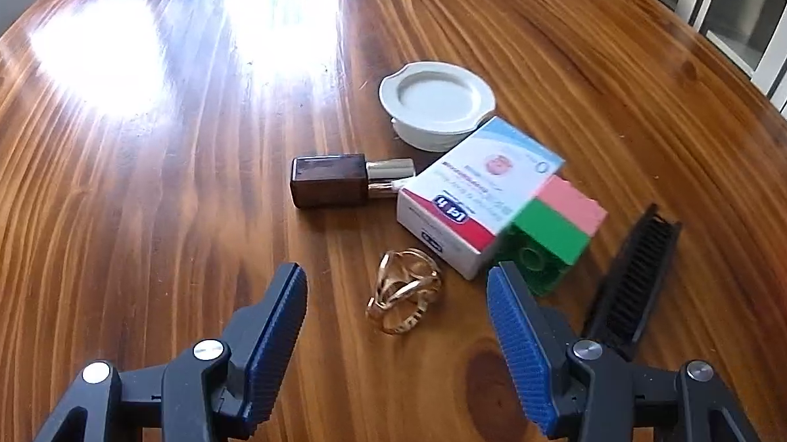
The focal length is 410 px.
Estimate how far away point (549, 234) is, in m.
0.15
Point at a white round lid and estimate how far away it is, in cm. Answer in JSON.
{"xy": [431, 96], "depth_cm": 23.2}
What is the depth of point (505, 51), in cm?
31.1
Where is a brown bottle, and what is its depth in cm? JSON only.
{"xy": [321, 180], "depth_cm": 18.4}
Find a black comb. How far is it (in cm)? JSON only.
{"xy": [624, 298], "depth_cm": 15.0}
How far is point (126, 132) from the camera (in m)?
0.23
